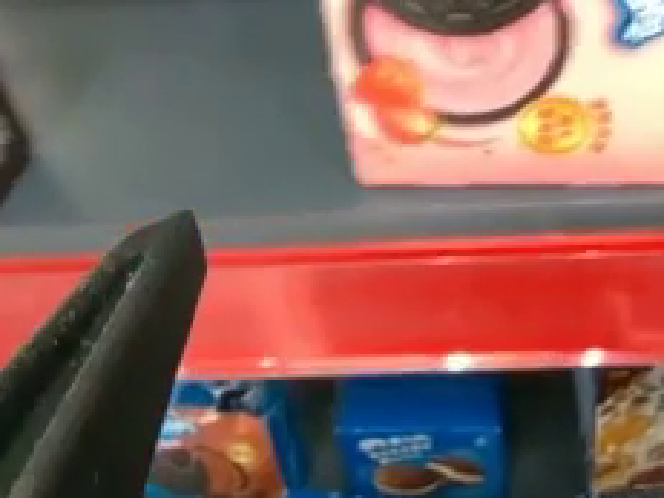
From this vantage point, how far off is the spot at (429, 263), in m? 0.261 m
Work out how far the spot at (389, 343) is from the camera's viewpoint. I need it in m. 0.272 m
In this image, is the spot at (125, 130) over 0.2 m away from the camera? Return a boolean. True
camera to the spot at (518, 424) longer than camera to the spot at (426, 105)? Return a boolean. True
